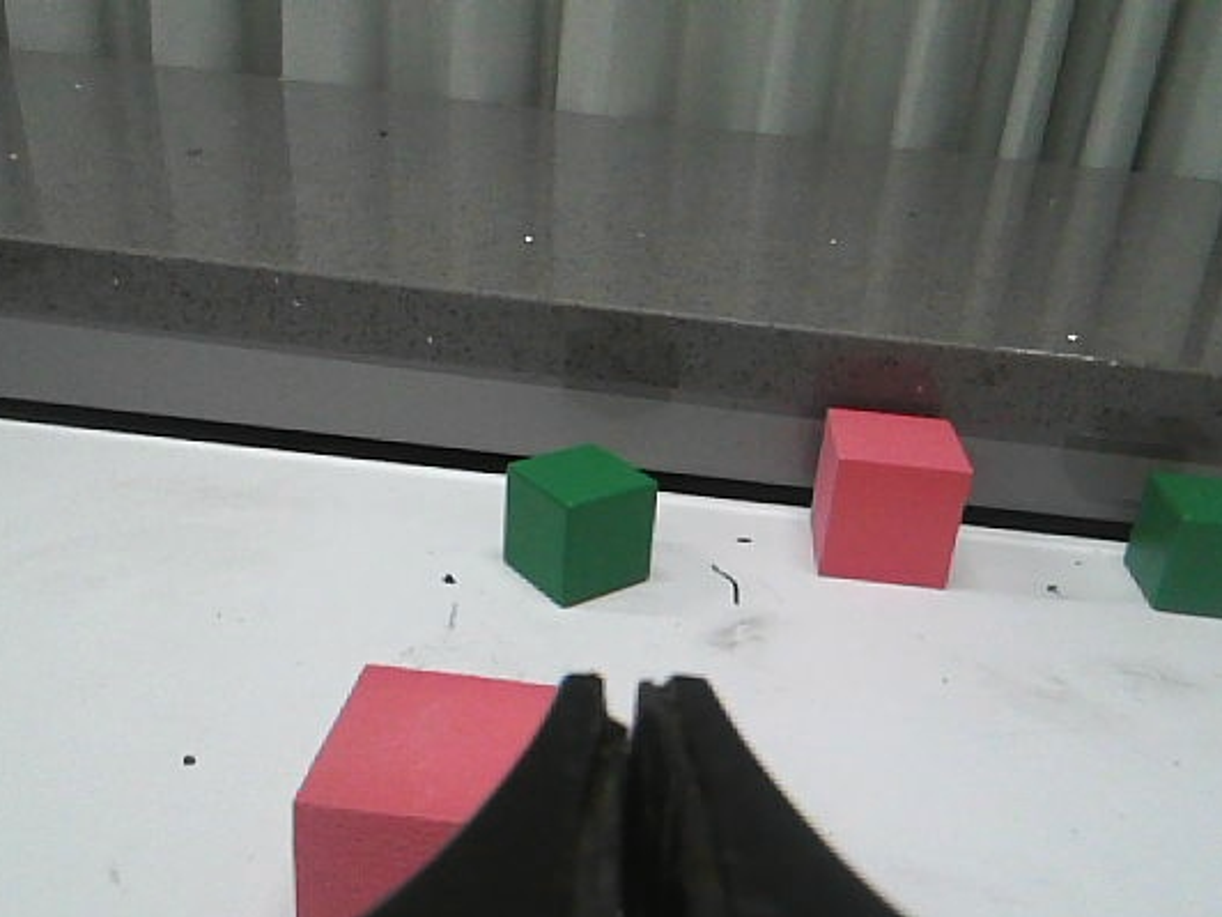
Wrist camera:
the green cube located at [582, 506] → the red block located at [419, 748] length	180 mm
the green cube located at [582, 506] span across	64 mm
